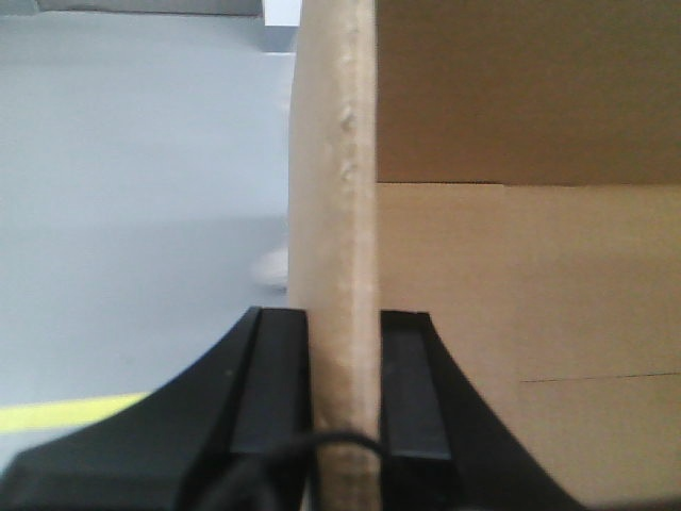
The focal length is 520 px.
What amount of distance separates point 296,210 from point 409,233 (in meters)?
0.197

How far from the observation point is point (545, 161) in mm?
320

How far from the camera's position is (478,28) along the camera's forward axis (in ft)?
0.603

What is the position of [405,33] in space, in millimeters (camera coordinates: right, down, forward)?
(27, -69, 183)

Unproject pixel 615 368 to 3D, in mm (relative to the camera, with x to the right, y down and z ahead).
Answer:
(187, 89, 344)

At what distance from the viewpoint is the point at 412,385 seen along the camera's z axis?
8.5 centimetres

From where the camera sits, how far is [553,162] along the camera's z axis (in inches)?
12.70

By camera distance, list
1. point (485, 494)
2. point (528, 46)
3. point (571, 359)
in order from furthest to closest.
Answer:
point (571, 359) > point (528, 46) > point (485, 494)

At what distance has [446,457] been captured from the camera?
0.070 m

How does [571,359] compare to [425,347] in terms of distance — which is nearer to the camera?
[425,347]

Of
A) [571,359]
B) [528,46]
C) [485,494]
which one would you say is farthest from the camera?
[571,359]

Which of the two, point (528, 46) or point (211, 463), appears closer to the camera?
point (211, 463)

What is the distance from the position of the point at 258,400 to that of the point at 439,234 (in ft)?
0.926

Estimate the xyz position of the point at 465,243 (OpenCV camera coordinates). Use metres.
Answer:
(0.091, 0.008, 0.349)

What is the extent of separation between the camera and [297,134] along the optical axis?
168mm

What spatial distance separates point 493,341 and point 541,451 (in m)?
0.071

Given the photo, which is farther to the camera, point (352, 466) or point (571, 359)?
point (571, 359)

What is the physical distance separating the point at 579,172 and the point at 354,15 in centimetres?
29.4

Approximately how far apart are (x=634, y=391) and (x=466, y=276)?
130mm

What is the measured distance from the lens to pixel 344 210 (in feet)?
0.294

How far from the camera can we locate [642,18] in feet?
0.611

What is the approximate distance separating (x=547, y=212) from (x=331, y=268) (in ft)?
1.022

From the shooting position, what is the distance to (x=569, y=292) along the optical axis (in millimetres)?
352
